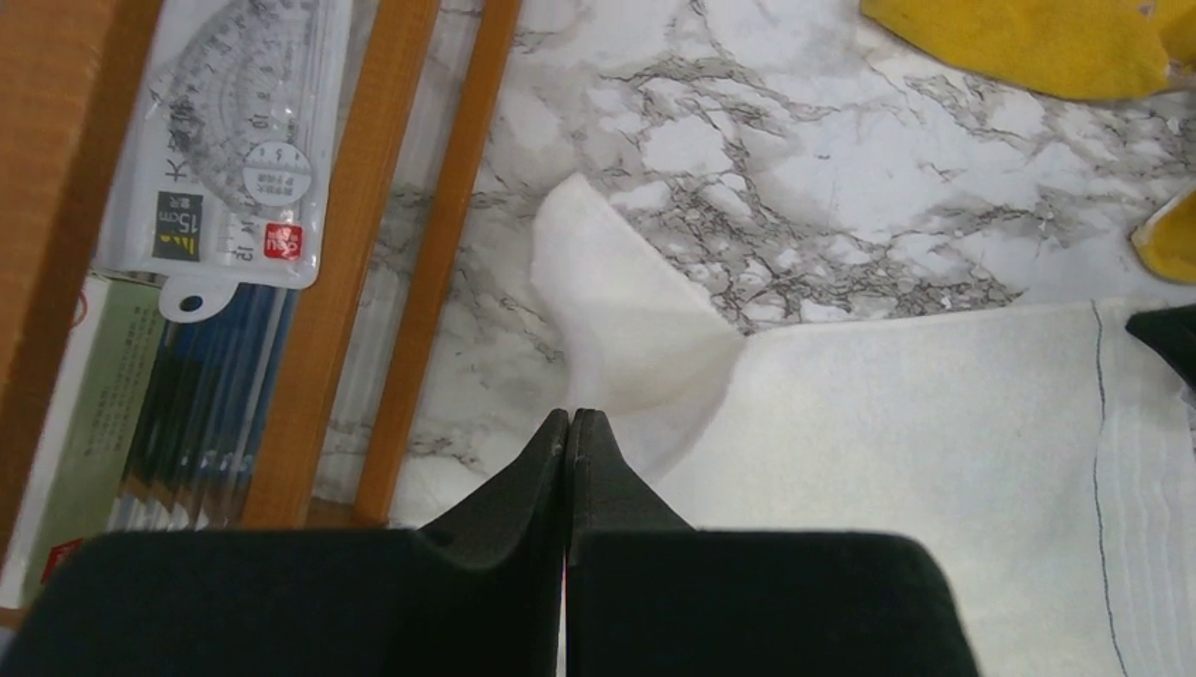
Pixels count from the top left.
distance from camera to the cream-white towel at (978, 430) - 405mm
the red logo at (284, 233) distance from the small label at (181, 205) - 40mm
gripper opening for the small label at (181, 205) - 17mm
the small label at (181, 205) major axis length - 25mm
